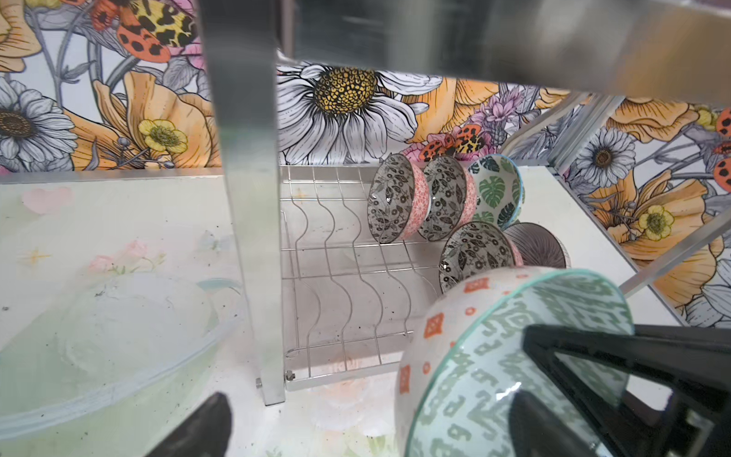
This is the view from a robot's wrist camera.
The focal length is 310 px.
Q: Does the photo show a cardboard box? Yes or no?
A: No
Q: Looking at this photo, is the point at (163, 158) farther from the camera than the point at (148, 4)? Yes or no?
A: Yes
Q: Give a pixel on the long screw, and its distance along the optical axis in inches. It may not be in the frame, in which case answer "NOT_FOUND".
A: NOT_FOUND
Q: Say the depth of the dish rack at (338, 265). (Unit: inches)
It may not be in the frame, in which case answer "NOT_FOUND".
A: 15.7
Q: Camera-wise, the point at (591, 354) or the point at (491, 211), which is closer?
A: point at (591, 354)
